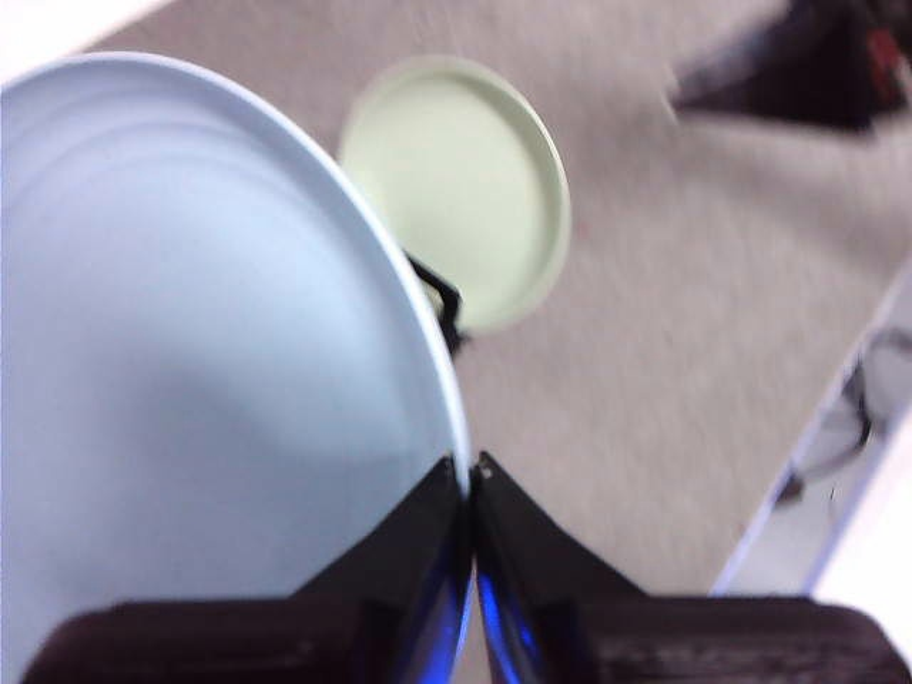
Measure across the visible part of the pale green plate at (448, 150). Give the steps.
Real span ≈ 19.3 cm
Edges: (389, 72), (548, 289)
Span in the image = √((548 - 389)² + (289 - 72)²) = 269 px
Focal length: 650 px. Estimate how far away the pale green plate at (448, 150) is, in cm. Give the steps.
Distance from the camera = focal length × real span / span in the image = 650 × 19.3 / 269 = 46.6 cm
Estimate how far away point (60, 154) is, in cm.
16.7
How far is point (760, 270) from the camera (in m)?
0.582
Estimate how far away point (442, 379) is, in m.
0.135
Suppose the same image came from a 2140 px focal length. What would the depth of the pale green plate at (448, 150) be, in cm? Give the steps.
Distance from the camera = focal length × real span / span in the image = 2140 × 19.3 / 269 = 153.5 cm
